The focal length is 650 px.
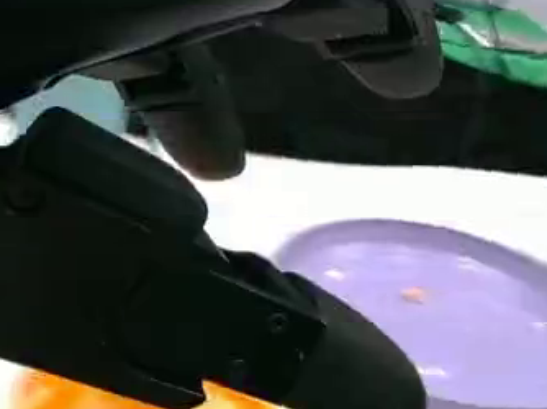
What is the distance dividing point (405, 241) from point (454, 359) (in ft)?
0.39

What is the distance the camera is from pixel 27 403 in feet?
0.76

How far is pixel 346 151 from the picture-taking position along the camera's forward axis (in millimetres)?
954

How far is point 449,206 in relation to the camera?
568 millimetres

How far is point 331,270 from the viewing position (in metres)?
0.41

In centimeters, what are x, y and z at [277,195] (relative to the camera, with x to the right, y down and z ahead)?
(0.4, -0.8, 54.1)

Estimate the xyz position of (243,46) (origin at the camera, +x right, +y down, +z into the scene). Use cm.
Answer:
(-4.3, -22.6, 91.3)

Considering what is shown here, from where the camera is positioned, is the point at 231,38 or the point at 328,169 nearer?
the point at 328,169

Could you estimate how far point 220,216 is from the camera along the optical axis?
487 mm

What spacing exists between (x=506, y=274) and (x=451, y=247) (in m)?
0.04

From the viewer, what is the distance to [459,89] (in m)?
0.93

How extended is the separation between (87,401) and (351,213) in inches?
13.14

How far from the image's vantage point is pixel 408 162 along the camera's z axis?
96.3 cm

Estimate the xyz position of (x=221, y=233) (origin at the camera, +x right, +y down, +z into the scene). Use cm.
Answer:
(-3.6, 2.0, 45.9)

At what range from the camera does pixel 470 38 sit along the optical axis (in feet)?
3.22

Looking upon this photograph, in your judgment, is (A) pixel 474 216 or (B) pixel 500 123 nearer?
(A) pixel 474 216

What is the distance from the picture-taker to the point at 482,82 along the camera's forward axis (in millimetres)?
922

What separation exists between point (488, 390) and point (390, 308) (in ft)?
0.27

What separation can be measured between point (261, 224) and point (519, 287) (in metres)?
0.19

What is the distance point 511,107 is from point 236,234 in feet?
2.08
